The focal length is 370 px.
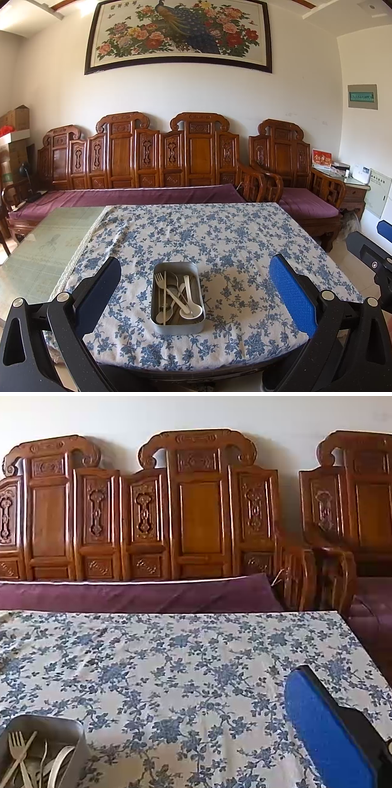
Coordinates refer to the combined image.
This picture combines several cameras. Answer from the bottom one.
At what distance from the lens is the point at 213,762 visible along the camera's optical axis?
20.01 inches

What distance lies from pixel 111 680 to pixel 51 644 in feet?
0.754

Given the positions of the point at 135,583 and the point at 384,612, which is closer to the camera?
the point at 384,612

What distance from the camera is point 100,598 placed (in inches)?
56.04

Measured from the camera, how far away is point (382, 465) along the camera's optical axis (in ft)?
4.943

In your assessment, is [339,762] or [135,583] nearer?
[339,762]

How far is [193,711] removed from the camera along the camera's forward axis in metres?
0.623

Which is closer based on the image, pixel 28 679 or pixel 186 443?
pixel 28 679

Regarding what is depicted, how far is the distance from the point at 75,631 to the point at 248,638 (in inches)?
17.00

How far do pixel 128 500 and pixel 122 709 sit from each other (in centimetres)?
116.7

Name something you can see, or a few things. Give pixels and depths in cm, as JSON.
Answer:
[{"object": "cream fork", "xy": [17, 744], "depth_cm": 48.1}]

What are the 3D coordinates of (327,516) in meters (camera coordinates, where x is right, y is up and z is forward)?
(0.596, 0.322, 1.562)

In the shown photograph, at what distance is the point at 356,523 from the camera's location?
154.9cm

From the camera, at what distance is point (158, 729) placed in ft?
1.895

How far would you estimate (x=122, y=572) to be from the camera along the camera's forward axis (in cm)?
163.8

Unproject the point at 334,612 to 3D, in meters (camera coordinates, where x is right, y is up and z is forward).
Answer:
(0.386, -0.061, 0.977)

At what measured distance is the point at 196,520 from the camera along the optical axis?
1595 mm

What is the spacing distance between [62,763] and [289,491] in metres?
1.485
